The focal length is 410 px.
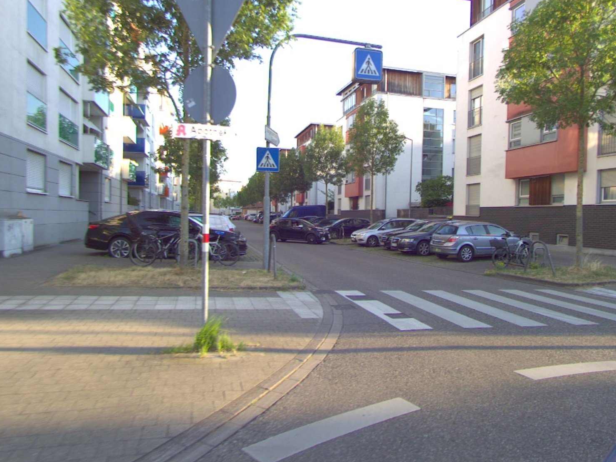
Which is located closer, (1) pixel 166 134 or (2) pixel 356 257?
(2) pixel 356 257

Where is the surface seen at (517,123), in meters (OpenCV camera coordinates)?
(10.53, -5.20, 20.57)

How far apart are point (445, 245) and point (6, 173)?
14.5 m

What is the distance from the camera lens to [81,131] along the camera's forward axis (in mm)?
19188

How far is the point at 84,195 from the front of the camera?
22231 mm

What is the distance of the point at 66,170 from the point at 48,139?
2492mm

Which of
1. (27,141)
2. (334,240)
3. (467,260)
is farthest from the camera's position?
(334,240)

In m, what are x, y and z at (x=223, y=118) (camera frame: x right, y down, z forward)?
(-0.88, -1.13, 4.29)

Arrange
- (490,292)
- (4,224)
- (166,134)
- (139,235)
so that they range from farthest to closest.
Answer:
(166,134) → (4,224) → (139,235) → (490,292)

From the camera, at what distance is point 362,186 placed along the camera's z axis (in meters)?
41.1

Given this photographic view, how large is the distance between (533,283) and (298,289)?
21.4 feet

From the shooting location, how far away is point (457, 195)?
1019 inches

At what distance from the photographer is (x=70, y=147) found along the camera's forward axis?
17.6 metres

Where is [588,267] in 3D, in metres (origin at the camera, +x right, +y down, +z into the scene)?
(7.76, 0.96, 11.37)

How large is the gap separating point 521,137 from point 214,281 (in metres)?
17.9

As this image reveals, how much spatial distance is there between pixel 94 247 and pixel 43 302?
6.54 m

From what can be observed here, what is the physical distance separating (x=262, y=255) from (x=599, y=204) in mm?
13655

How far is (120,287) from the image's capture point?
7390 mm

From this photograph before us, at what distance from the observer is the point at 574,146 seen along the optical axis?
56.2 feet

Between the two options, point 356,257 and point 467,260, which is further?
point 356,257

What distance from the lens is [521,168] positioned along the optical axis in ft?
65.4

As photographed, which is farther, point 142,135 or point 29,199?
point 142,135

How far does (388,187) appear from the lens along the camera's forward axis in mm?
38510
